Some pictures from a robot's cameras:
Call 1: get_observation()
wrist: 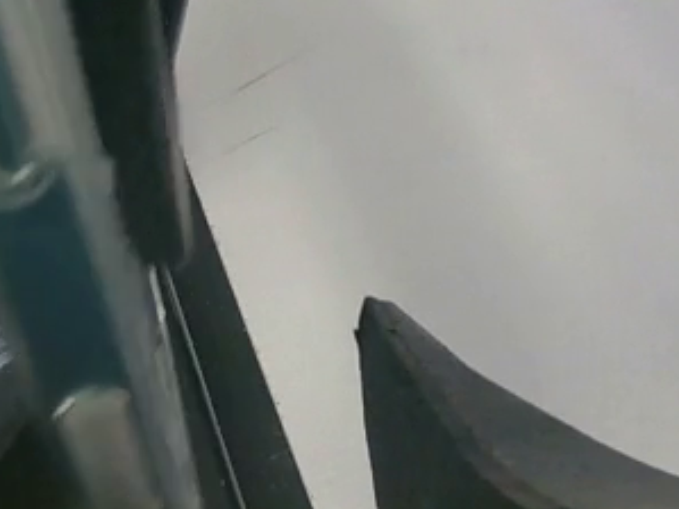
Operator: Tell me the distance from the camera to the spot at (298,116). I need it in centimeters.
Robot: 52.6 cm.
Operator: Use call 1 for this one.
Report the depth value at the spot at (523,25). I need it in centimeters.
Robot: 50.2 cm.
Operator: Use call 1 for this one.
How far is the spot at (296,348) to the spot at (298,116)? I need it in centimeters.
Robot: 14.6 cm.
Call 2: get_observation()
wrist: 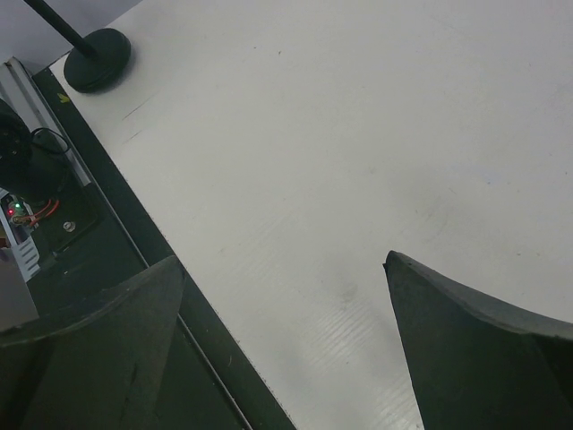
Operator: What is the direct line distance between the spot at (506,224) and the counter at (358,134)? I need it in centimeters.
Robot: 18.0 cm.
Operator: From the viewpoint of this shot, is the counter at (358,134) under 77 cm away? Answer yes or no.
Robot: Yes.
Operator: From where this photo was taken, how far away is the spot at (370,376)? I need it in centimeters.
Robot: 30.6 cm.
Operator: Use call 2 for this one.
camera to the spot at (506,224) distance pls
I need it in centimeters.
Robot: 33.4 cm.
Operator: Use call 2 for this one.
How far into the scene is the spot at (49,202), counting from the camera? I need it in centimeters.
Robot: 44.0 cm.
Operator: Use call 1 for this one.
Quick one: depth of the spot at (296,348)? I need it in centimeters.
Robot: 46.0 cm.
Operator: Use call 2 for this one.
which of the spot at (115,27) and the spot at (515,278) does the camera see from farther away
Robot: The spot at (115,27).
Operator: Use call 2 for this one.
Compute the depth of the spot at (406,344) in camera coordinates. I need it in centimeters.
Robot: 12.7 cm.
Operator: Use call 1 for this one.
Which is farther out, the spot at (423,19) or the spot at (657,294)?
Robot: The spot at (423,19).
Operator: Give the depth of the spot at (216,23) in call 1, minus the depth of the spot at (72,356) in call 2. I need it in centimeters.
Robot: 51.1 cm.
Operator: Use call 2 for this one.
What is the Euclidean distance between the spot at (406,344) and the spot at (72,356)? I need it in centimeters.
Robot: 10.5 cm.
